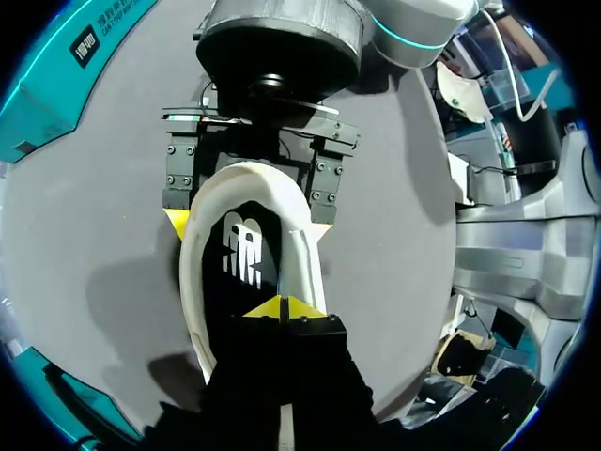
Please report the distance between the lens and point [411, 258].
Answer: 241 mm
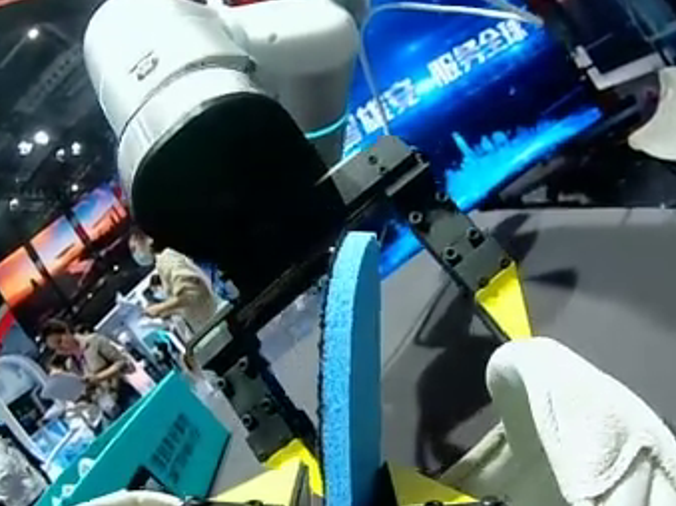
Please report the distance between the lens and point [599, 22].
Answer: 3377 mm
